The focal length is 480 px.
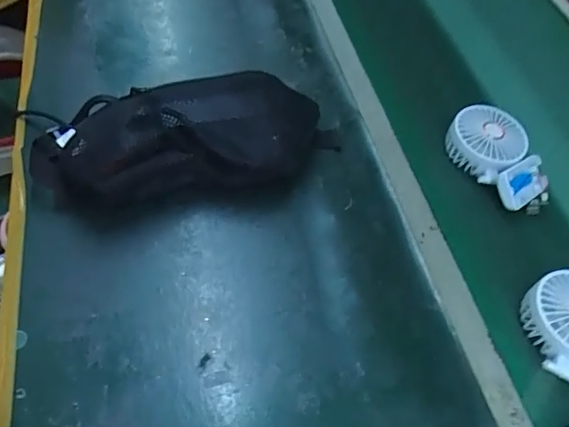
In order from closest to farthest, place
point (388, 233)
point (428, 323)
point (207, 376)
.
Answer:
point (207, 376) → point (428, 323) → point (388, 233)

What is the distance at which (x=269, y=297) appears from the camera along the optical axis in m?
0.454

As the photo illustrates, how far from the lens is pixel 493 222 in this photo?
0.545 m

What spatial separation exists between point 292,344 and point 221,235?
13.0 cm

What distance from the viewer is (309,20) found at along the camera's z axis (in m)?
0.671

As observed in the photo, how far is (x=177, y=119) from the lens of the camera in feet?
1.550

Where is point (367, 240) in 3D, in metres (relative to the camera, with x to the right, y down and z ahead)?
(0.085, 0.028, 0.499)

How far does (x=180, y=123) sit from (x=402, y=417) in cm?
33.7

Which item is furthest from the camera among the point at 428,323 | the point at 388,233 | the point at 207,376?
the point at 388,233

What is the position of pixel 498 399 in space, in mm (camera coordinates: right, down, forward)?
(188, 163, 432)

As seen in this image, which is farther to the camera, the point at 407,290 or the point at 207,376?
the point at 407,290

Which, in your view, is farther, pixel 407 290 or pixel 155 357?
pixel 407 290

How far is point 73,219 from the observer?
0.466m

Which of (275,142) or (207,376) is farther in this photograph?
(275,142)

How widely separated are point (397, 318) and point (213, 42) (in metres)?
0.428

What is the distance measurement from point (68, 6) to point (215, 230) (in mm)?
461

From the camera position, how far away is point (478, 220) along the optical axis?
21.69 inches

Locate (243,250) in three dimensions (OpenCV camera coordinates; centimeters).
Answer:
(-4.1, 3.7, 47.7)

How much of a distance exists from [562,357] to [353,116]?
33.6 centimetres

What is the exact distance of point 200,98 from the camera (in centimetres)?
49.7

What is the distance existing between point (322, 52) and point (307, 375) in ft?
1.424

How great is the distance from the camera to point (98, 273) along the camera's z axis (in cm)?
45.3

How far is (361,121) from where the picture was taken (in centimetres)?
59.4
